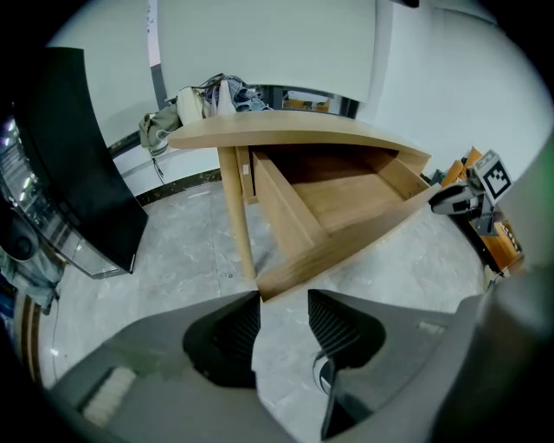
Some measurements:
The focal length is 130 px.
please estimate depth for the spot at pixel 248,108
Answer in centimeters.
About 58.9 centimeters
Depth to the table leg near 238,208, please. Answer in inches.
About 10.5 inches
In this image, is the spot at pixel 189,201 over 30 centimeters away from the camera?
Yes
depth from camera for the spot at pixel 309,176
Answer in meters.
About 0.252 meters
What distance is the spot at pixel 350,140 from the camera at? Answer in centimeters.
About 15.0 centimeters
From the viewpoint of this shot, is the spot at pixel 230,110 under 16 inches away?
No
